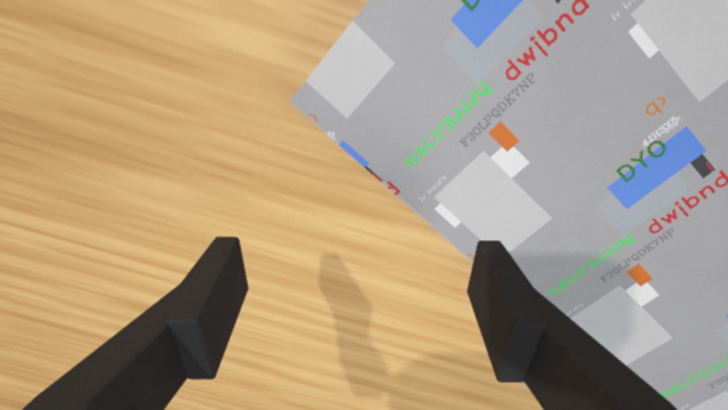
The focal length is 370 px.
Quick one: depth of the book at x=560, y=156? Use a full sentence. The camera is separated from the book at x=560, y=156 by 12.5cm.
Quick one: depth of point x=163, y=83? Use a full sentence. The camera is separated from point x=163, y=83 by 14.1cm.
Quick one: depth of point x=35, y=261? Use a full sentence. The camera is separated from point x=35, y=261 by 17.8cm.
Quick one: depth of point x=63, y=100? Use a full sentence. The camera is separated from point x=63, y=100 by 14.6cm.
